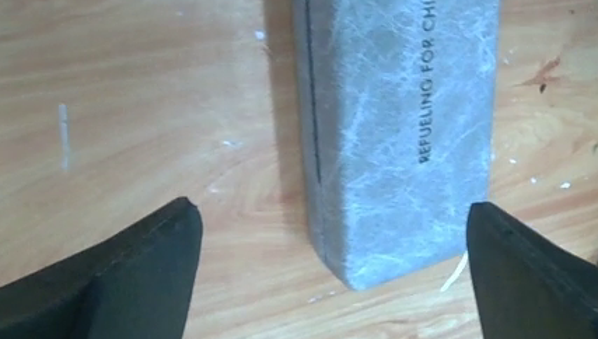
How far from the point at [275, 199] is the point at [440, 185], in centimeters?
~6.3 cm
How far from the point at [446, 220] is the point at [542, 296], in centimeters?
~13.6 cm
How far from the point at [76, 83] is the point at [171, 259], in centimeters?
~8.4 cm
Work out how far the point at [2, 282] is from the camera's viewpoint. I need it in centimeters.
~20.3 cm
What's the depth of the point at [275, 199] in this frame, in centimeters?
~23.6 cm
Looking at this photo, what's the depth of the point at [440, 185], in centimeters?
~22.3 cm
